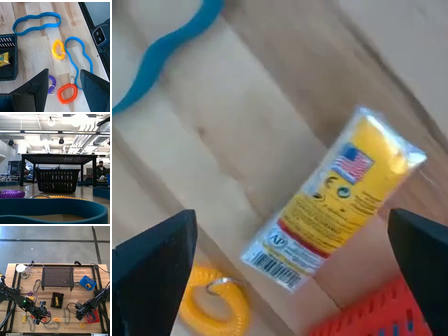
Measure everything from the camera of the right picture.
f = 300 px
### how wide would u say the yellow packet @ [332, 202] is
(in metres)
0.032

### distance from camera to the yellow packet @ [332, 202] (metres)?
0.129

